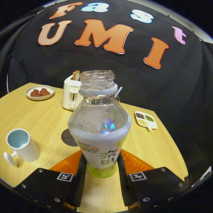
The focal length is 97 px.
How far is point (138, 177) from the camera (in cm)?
6.5
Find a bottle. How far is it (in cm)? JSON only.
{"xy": [99, 124], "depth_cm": 7.4}
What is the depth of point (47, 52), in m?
0.545
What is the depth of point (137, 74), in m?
0.608
